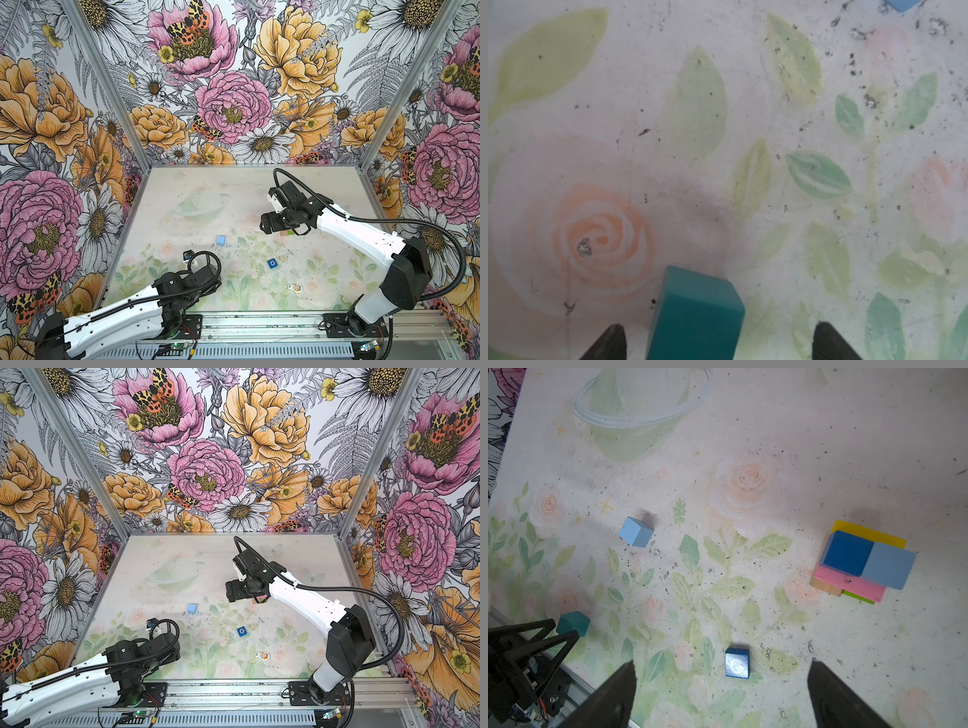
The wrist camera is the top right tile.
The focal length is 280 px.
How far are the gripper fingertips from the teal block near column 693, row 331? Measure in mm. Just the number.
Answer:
11
